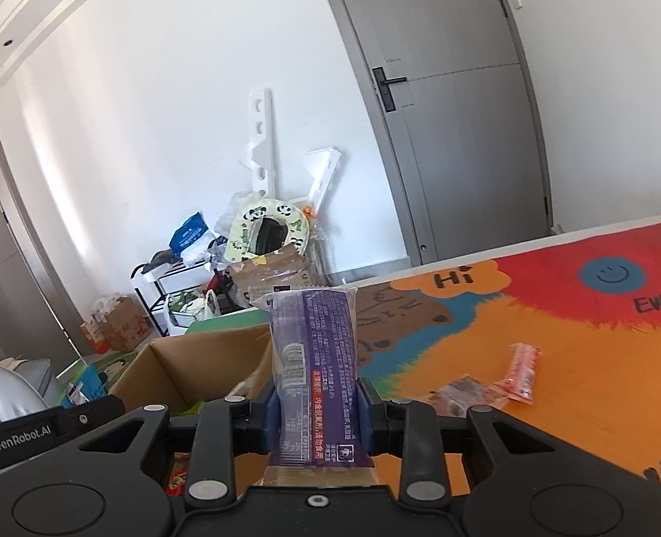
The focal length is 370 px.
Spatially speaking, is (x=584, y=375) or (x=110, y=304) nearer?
(x=584, y=375)

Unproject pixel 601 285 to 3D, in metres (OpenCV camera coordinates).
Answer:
(0.322, 0.014, 0.355)

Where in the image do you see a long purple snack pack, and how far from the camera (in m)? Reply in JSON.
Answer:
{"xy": [311, 345], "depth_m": 0.139}

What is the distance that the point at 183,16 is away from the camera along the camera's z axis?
1539 mm

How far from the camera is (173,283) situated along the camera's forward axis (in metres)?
2.15

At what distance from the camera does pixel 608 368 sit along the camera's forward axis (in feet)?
0.83

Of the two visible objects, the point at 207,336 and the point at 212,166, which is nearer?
the point at 207,336

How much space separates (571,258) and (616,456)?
30.6 centimetres

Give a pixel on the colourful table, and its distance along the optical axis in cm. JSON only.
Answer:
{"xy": [580, 345], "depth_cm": 29.4}

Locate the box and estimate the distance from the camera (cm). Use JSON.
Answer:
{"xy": [188, 364], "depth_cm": 34.2}

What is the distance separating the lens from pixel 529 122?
1614 millimetres

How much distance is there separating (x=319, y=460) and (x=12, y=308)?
2915 mm

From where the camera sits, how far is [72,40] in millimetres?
1585

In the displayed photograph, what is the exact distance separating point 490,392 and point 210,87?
1.95m

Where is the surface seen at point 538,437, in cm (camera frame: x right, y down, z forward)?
(4.8, 3.8, 6.9)

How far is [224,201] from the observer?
1998 millimetres

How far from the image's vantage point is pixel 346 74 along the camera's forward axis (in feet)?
5.38

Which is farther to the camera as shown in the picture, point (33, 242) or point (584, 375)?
point (33, 242)

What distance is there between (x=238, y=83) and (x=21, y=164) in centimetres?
176.0

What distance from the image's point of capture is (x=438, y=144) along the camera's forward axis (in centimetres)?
174.3
